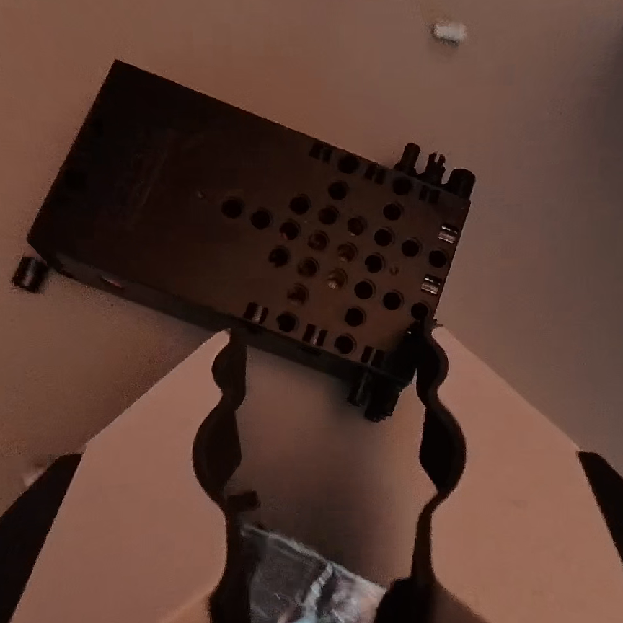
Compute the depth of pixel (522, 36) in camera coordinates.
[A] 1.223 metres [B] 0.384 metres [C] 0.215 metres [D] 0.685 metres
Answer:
[C]
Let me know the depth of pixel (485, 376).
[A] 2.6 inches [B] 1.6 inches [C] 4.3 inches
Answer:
[C]
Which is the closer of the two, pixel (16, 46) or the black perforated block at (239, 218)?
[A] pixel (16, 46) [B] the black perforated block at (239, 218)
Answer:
[B]
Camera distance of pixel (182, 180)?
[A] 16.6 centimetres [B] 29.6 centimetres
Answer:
[A]
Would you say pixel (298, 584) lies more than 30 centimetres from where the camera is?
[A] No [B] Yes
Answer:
[A]
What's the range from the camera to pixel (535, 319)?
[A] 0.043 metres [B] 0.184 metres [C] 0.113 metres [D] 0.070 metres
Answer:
[B]
